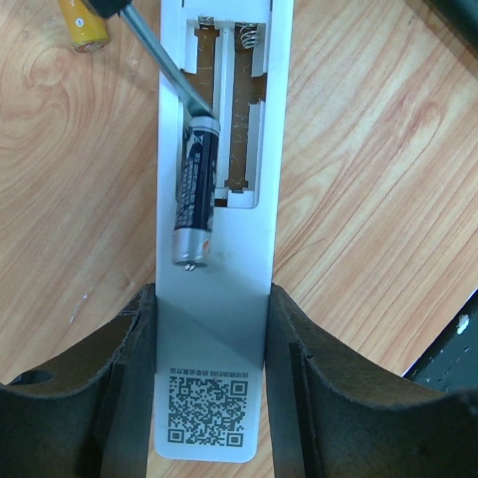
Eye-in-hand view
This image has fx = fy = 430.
Operator: From the jaws, how far left or right is the remote seen at (229, 299)? Answer in a sentence.
Robot: It's 5 millimetres right.
